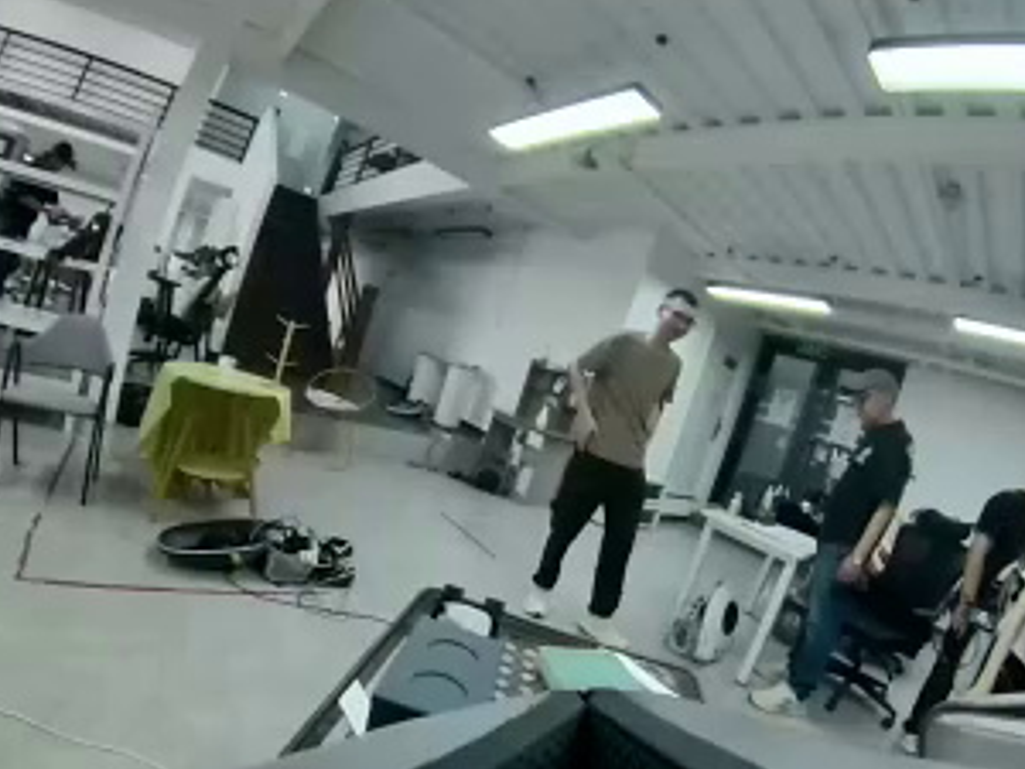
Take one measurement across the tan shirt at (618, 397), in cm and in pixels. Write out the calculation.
True span: about 60.0 cm
Edge pixels: (599, 457), (639, 337)
Span in the image = sqrt((639 - 599)^2 + (457 - 337)^2) = 126 px
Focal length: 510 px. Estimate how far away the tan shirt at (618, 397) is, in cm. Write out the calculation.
Depth = focal length * true span / span in the image = 510 * 60.0 / 126 = 242.9 cm
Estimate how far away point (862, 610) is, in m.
2.386
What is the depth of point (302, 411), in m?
3.892
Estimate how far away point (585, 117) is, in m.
2.327
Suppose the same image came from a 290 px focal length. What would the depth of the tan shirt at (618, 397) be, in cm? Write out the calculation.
Depth = focal length * true span / span in the image = 290 * 60.0 / 126 = 138.1 cm
